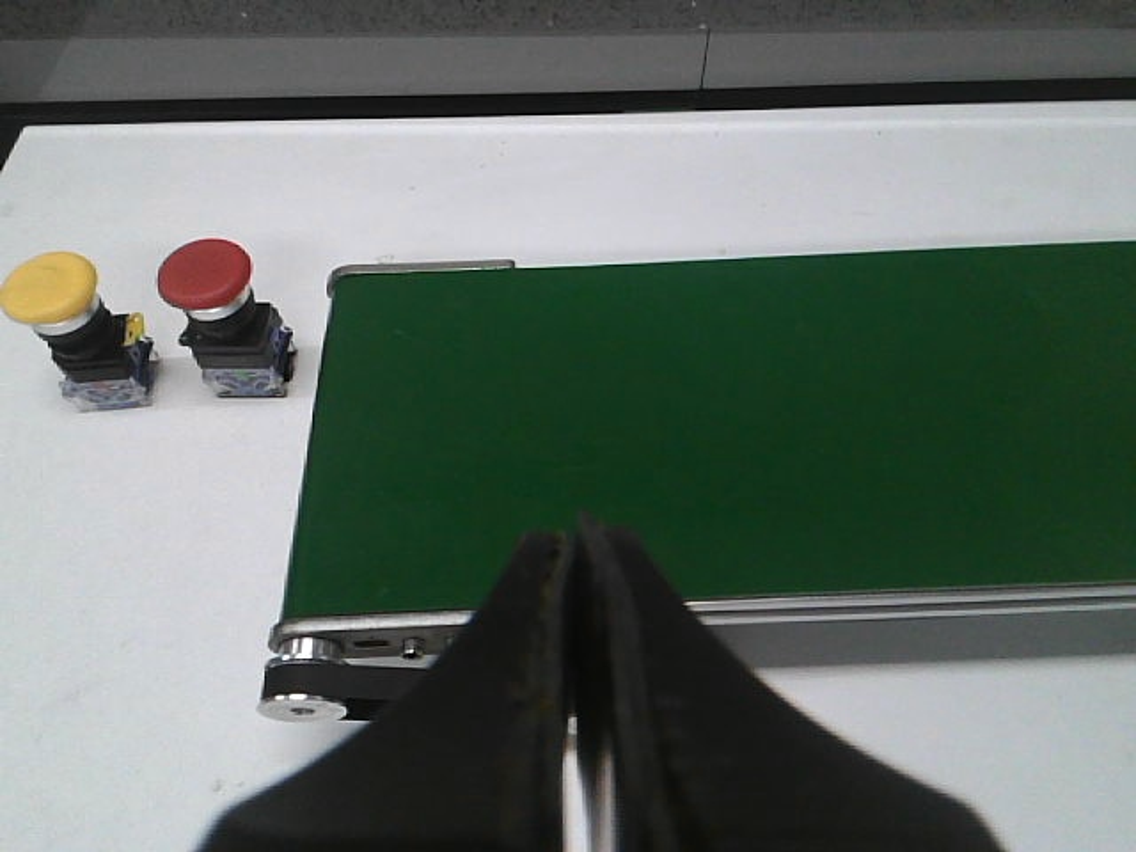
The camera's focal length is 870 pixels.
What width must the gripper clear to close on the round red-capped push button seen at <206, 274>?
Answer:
It's about 3.7 centimetres across.
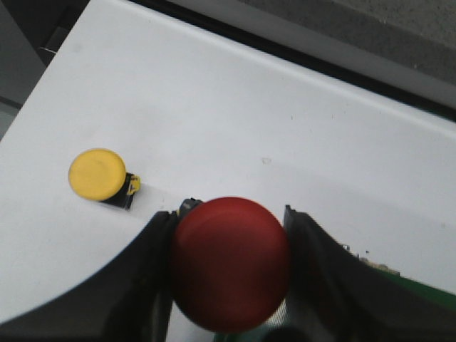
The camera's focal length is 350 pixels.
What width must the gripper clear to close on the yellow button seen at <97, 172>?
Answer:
It's about 3.7 centimetres across.
